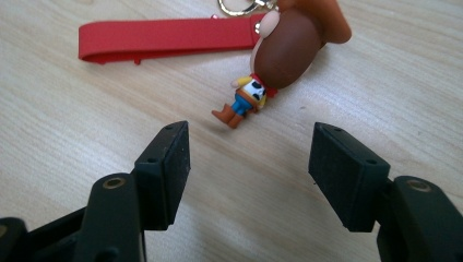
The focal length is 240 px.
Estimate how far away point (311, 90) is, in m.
0.122
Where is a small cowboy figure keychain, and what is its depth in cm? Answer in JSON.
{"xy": [296, 30], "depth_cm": 9.7}
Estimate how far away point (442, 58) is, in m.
0.121
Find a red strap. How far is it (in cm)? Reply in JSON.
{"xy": [113, 40], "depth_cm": 11.7}
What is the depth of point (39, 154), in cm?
12.5
